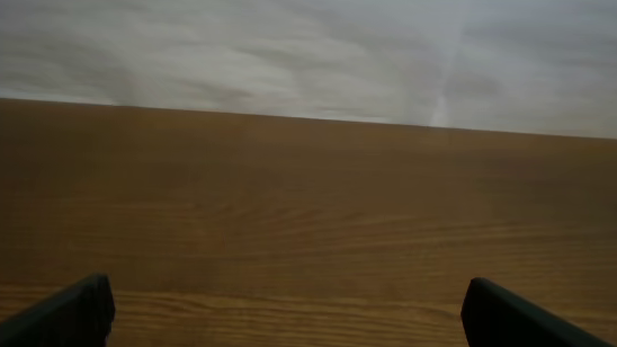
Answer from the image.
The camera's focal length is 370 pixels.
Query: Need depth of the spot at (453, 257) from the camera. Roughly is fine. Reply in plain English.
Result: Depth: 15 inches.
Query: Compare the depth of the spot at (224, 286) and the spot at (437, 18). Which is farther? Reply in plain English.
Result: It would be the spot at (437, 18).
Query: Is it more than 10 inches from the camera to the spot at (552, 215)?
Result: Yes
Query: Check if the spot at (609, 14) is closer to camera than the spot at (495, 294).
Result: No
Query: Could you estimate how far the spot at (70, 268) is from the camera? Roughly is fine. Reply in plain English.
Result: Close to 12 inches.
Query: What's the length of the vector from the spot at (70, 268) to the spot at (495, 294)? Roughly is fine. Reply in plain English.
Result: roughly 13 inches
